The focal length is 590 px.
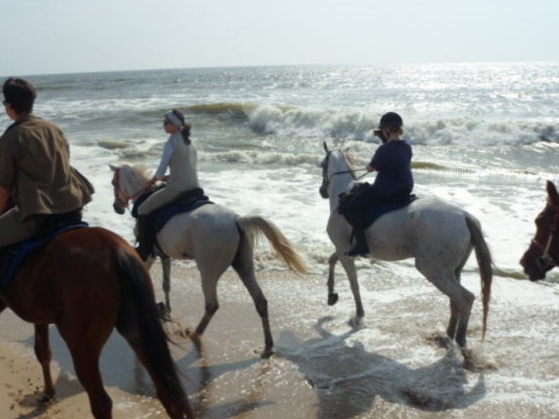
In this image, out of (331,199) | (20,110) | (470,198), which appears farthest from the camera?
(470,198)

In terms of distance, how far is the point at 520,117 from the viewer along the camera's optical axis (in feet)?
95.1

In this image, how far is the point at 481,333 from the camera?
6.23m

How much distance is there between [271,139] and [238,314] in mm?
18318

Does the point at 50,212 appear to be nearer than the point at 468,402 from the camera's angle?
Yes

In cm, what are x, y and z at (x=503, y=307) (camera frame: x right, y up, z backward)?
(246, -108, -684)

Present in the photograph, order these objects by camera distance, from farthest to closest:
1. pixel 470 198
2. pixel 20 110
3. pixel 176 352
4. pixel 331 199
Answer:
pixel 470 198, pixel 331 199, pixel 176 352, pixel 20 110

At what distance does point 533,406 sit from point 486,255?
1.39 m

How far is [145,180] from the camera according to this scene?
6.41 meters

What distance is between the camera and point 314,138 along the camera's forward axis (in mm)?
24852

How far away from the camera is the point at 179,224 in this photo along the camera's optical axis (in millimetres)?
5850

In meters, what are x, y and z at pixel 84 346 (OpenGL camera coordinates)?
(-1.13, -0.79, -3.40)

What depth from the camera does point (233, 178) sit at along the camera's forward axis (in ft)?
45.0

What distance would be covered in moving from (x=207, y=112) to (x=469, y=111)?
1414cm

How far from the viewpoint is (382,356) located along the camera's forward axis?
5690mm

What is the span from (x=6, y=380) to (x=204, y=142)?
18269 mm

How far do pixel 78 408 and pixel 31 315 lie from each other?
3.58 ft

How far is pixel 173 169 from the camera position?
589cm

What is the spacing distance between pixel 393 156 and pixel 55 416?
12.6 ft

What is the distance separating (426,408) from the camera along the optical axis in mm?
4793

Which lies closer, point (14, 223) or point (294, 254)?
point (14, 223)

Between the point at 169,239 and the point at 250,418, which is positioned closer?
the point at 250,418

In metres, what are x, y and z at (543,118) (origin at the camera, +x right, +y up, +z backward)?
(12.14, 4.24, -28.14)
